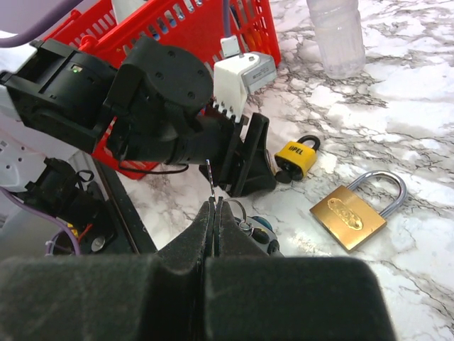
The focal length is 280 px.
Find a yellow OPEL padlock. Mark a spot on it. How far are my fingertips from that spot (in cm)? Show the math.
Where the fingertips would meet: at (217, 208), depth ≈ 14.9 cm
Yellow OPEL padlock: at (296, 158), depth ≈ 36.6 cm
Ahead = object depth - fingertip depth = 36.6 - 14.9 = 21.7 cm
Right of the fingertips ≈ 9.5 cm
Down from the fingertips ≈ -3.8 cm
Straight-line distance = √(ahead² + right² + down²) = √(21.7² + 9.5² + (-3.8)²) = 24.0 cm
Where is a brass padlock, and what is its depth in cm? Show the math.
Location: (352, 222)
Edge pixels: (329, 231), (399, 177)
Span in the image = √((399 - 329)² + (231 - 177)²) = 88 px
Actual span ≈ 10.2 cm
Depth = focal length · actual span / span in the image = 280 · 10.2 / 88 = 32.5 cm
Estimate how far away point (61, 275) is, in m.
0.033
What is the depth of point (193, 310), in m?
0.058
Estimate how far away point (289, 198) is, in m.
0.370
